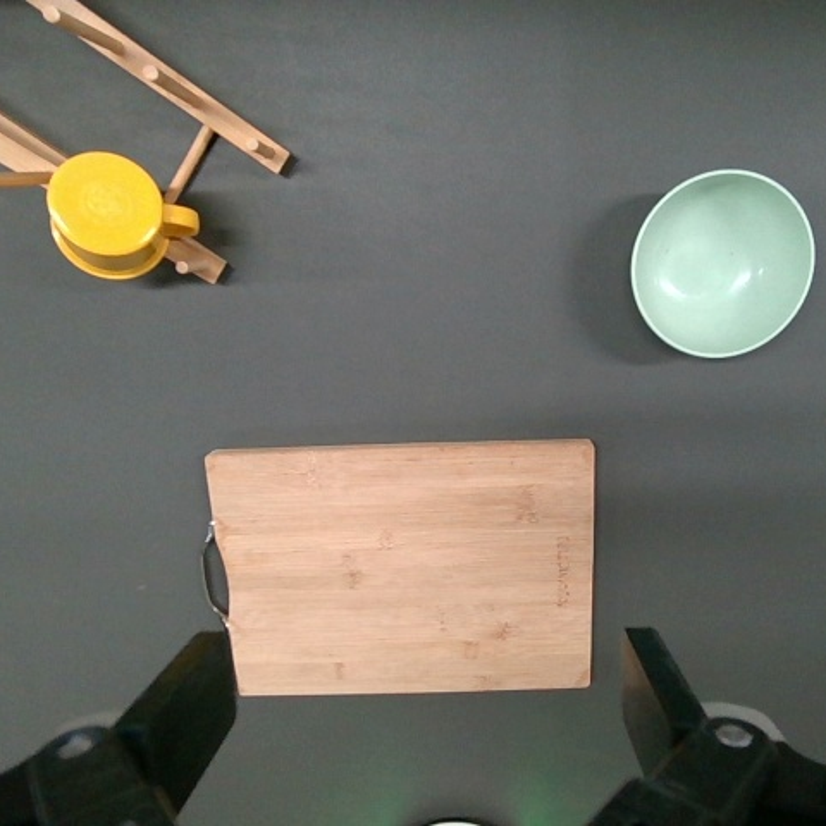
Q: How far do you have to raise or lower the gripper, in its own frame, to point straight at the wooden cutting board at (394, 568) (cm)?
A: Go 10.6 cm down.
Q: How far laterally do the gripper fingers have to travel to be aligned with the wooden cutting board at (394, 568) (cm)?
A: Roughly 5.8 cm left.
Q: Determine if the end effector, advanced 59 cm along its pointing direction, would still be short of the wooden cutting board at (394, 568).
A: no
